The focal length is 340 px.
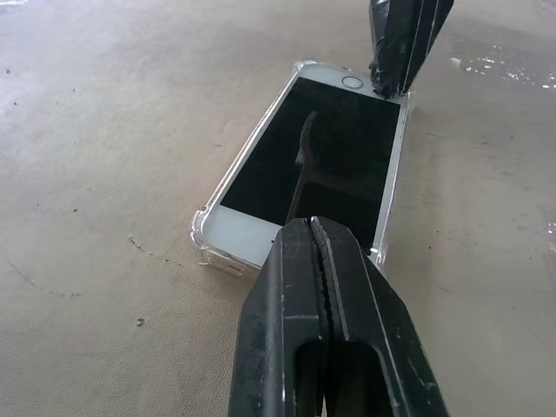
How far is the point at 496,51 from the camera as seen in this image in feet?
0.691

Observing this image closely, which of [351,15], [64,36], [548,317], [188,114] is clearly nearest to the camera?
[548,317]

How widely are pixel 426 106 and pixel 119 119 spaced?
0.477ft

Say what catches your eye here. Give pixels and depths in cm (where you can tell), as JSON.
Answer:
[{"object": "white smartphone", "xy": [314, 160], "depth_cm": 13.4}, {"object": "clear plastic phone case", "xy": [201, 234]}]

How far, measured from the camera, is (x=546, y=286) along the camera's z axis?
0.115 metres

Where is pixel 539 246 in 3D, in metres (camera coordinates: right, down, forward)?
(0.096, 0.014, 0.125)

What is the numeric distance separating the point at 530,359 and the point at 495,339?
0.40 inches

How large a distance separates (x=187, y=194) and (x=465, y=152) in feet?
0.399

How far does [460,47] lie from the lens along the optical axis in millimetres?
211

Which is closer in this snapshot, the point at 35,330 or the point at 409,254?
the point at 35,330

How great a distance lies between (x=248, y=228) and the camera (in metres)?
0.114

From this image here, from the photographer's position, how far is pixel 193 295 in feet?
0.337

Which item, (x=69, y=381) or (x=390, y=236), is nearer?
(x=69, y=381)

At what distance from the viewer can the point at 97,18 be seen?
19.7 centimetres

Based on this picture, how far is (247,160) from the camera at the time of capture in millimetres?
132

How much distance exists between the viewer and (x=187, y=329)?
0.316ft

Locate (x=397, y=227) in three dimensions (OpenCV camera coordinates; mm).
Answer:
(43, 6, 124)

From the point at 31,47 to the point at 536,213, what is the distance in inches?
9.75
